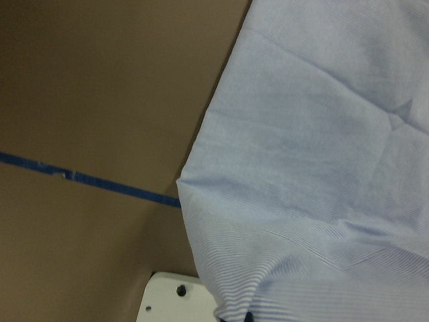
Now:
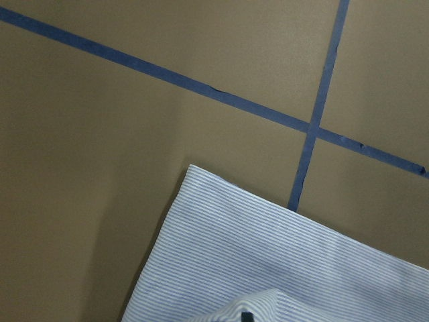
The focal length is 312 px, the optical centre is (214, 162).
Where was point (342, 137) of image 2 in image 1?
out of view
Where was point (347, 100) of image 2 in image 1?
out of view
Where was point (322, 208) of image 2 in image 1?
out of view
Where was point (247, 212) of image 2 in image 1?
out of view
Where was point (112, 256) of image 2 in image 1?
out of view
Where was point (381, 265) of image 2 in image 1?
out of view
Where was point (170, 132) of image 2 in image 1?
out of view
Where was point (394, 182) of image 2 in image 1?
out of view
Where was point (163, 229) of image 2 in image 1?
out of view
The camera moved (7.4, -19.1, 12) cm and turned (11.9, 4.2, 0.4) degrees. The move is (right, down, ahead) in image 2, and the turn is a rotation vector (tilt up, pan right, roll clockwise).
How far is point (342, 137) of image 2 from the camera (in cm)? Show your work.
Same point in image 1: out of view, so can't triangulate
Estimated depth ≈ 28.8 cm
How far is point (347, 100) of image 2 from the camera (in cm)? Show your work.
Same point in image 1: out of view, so can't triangulate
Estimated depth ≈ 29.2 cm
